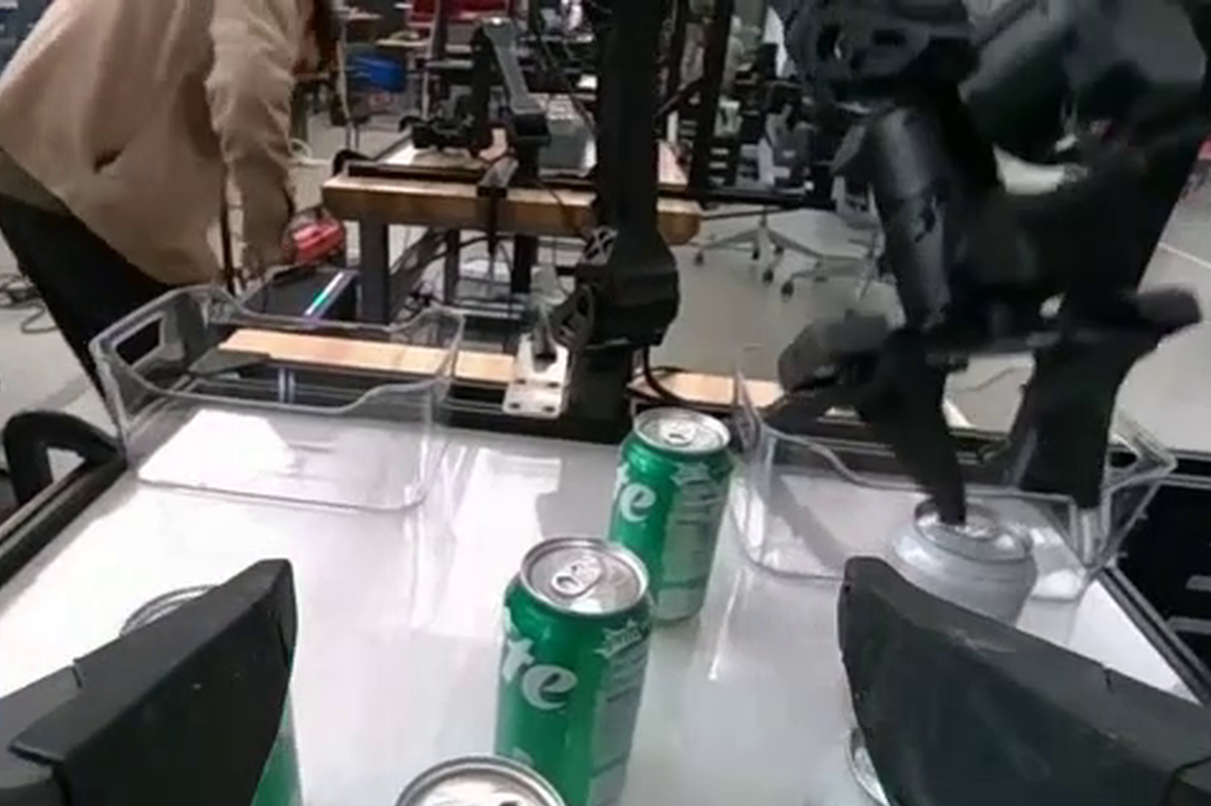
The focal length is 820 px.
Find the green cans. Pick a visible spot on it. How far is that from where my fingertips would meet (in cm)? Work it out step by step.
Where the fingertips would meet: at (572, 604), depth ≈ 11.0 cm
Green cans: at (572, 663), depth ≈ 33.4 cm
Ahead = object depth − fingertip depth = 33.4 − 11.0 = 22.4 cm
Right of the fingertips ≈ 2.1 cm
Down from the fingertips ≈ 6.3 cm
Total distance = √(ahead² + right² + down²) = √(22.4² + 2.1² + 6.3²) = 23.4 cm
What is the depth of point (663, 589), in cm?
49.9
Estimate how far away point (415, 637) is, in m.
0.501
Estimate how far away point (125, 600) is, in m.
0.516
